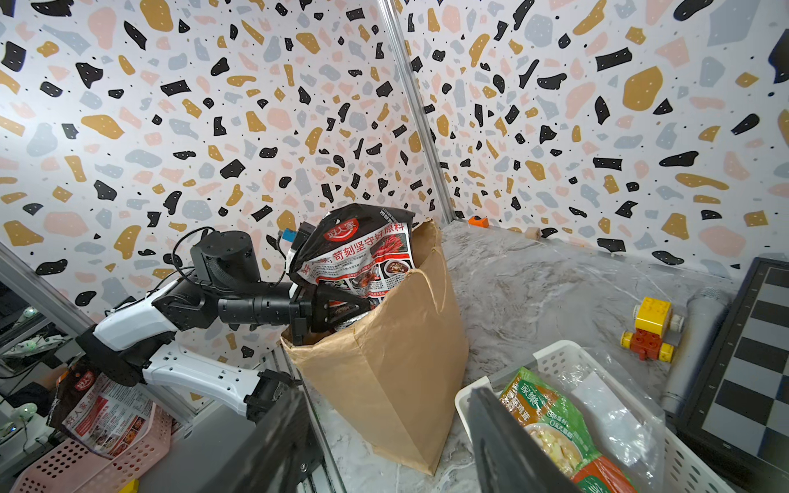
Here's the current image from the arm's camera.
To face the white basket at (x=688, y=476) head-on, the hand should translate 32.6 cm right and 25.7 cm down.
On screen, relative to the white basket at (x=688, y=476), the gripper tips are higher.
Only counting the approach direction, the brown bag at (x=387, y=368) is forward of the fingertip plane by 19.1 cm.
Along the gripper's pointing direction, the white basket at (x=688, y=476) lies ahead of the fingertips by 10.4 cm.
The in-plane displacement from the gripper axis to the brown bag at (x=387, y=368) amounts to 0.4 cm left and 20.5 cm down.
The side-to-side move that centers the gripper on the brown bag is 0.4 cm left.
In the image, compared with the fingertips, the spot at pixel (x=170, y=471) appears lower.
